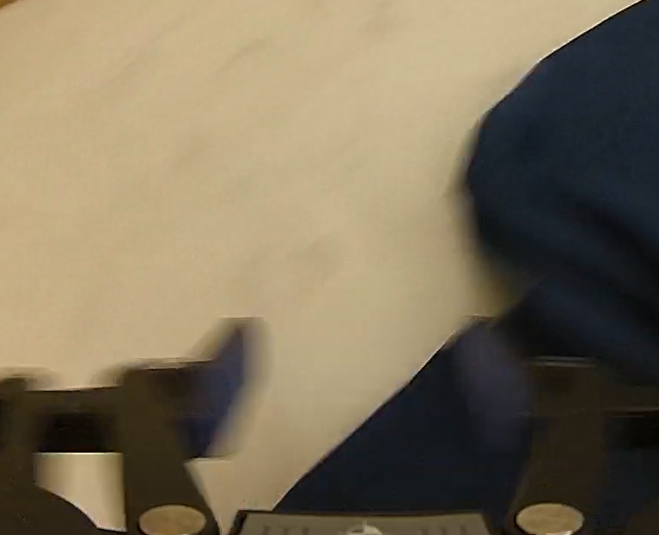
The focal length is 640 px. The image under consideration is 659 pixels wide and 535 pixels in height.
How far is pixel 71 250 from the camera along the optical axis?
0.244m

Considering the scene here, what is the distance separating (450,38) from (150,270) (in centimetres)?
15.9

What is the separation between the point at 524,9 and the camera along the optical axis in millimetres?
266

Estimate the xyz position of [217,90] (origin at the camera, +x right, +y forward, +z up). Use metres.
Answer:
(-0.049, 0.267, 0.075)

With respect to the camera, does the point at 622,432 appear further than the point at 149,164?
No

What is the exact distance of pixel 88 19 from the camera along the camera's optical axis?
0.296 meters

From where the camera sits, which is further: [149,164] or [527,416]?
[149,164]

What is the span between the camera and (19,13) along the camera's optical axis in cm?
30.5

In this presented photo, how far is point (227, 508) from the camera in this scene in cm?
19.9

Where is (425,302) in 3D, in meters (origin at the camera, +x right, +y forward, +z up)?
(0.033, 0.219, -0.012)

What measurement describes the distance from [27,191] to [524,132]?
0.210 metres

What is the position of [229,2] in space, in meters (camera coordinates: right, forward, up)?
(-0.049, 0.288, 0.126)

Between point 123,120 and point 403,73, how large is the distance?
0.123 meters

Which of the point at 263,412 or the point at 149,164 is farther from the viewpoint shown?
the point at 149,164

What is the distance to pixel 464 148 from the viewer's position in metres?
0.241

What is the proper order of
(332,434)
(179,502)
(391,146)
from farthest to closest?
(391,146)
(332,434)
(179,502)

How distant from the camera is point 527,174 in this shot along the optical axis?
8.98 inches

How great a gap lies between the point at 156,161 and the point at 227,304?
2.82 inches

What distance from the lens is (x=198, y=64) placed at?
0.274m

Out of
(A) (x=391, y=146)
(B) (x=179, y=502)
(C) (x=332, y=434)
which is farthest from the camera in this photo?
(A) (x=391, y=146)

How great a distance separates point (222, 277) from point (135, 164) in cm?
6.6

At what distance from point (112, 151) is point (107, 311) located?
0.235 ft

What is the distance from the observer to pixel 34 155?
26.5 cm
